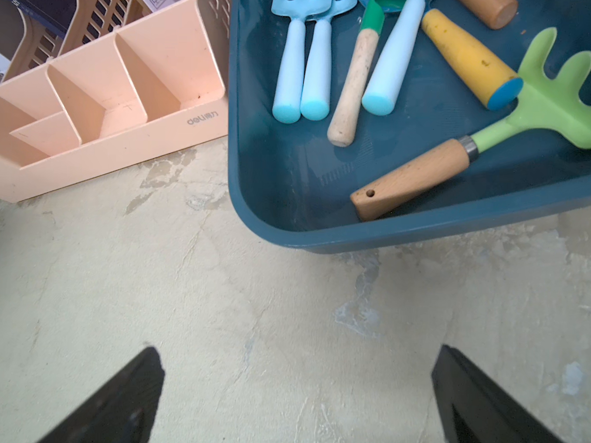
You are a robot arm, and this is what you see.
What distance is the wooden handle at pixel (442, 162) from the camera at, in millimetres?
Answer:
196 millimetres or so.
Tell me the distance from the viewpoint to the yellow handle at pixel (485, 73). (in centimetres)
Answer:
It's roughly 20.6 centimetres from the lens.
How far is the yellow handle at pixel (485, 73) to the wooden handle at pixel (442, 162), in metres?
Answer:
My estimate is 0.070 metres.
